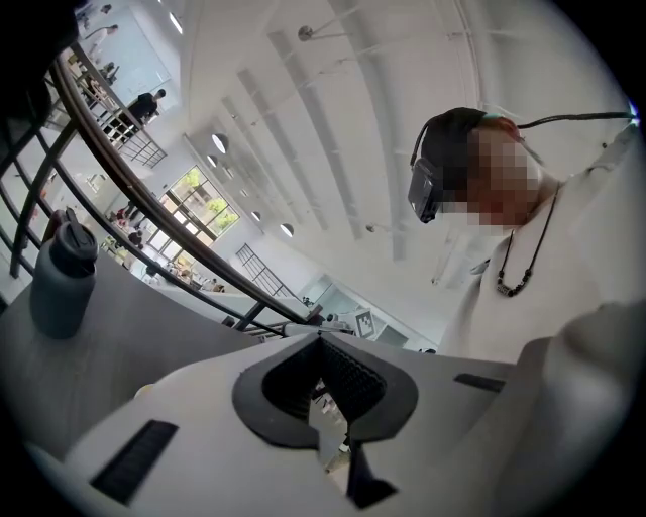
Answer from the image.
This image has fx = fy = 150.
camera depth of the point at (356,325) - 11.6 inches
